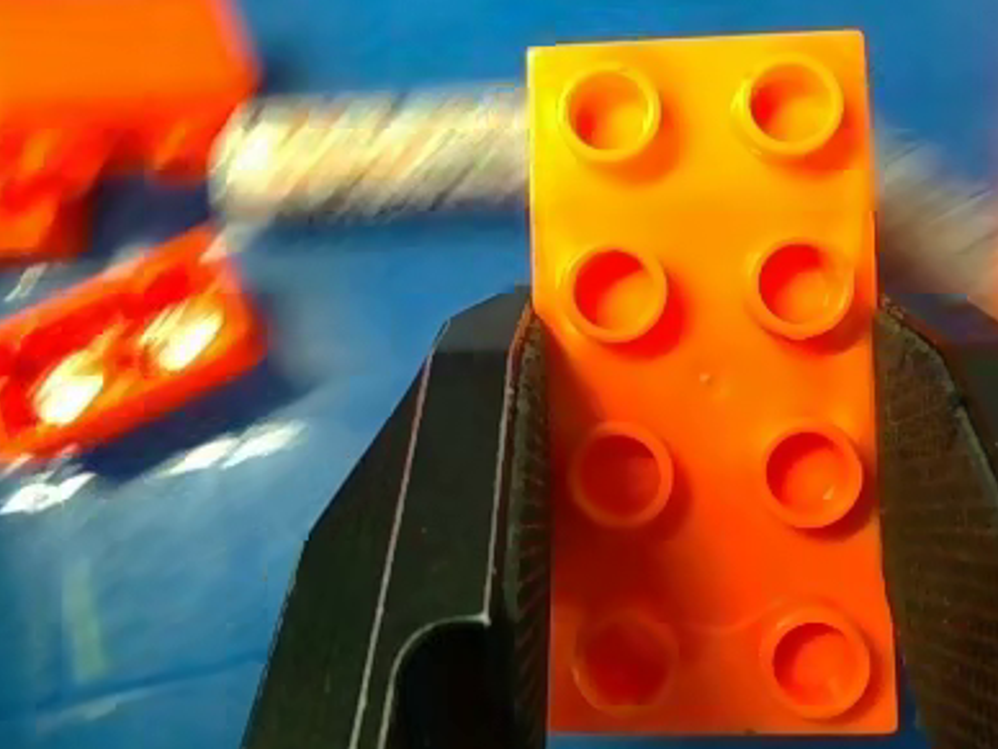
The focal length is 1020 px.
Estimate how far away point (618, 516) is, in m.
0.09
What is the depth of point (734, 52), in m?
0.09
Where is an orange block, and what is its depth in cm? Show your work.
Location: (700, 168)
Edge pixels: (696, 40), (725, 732)
Size in pixels = √((725 - 696)² + (732 - 40)²) = 693 px
Real size ≈ 6.1 cm
Depth = focal length × real size / size in pixels = 1020 × 6.1 / 693 = 9.0 cm
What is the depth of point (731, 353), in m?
0.09
